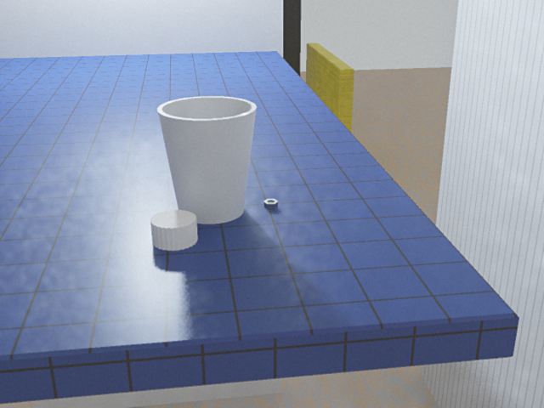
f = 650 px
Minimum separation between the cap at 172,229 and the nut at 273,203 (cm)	6.8 centimeters
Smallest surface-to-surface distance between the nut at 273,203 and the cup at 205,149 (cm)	1.5 centimeters
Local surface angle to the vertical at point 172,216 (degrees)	90°
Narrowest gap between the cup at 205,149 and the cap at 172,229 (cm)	1.4 centimeters
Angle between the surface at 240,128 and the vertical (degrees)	8°
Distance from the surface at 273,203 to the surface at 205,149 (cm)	8.0 centimeters
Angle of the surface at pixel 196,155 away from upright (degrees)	8°
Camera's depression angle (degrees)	22°
